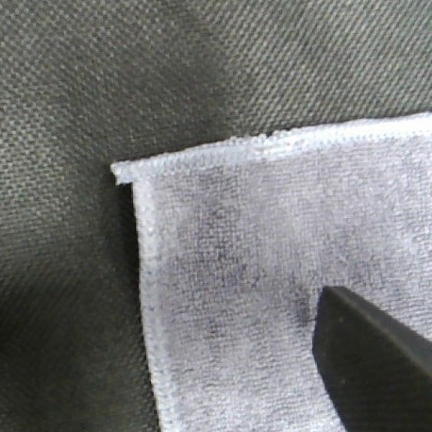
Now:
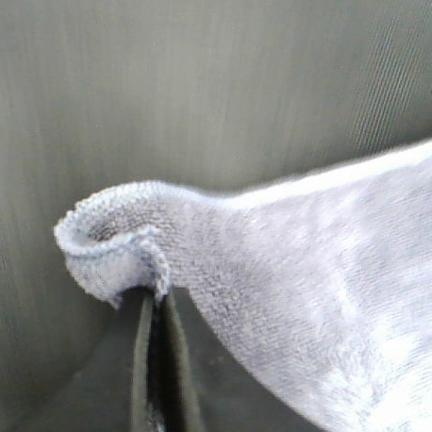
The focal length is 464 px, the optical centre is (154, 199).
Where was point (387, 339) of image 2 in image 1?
out of view
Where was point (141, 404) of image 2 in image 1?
on the gripper
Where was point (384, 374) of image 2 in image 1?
out of view
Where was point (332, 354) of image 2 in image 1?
out of view
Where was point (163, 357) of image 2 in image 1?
on the gripper
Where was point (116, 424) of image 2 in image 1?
on the gripper
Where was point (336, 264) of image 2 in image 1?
out of view
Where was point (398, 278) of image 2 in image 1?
out of view
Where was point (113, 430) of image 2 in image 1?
on the gripper
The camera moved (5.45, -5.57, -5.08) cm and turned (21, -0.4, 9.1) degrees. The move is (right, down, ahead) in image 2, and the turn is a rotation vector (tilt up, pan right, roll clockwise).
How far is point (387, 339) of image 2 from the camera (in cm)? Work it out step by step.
Same point in image 1: out of view, so can't triangulate
Depth by eye ≈ 16.1 cm
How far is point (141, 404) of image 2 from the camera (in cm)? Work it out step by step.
Same point in image 1: it moves with the camera, so can't triangulate
Depth by eye ≈ 7.0 cm
